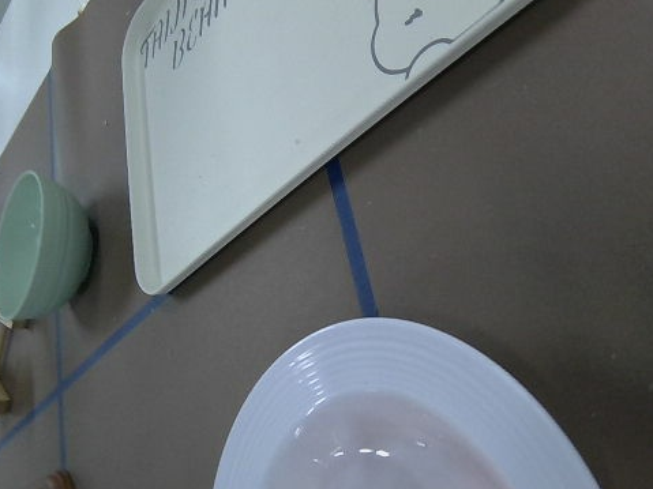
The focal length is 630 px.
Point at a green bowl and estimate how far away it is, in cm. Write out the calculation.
Position in the image: (42, 255)
Edges: (31, 317), (54, 183)
Span in the image = sqrt((54 - 31)**2 + (317 - 183)**2) = 136 px
Physical span ~ 11.9 cm
Depth = focal length * physical span / span in the image = 630 * 11.9 / 136 = 55.1 cm
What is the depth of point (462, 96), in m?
0.285
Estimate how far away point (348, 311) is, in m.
0.320
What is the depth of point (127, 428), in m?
0.481
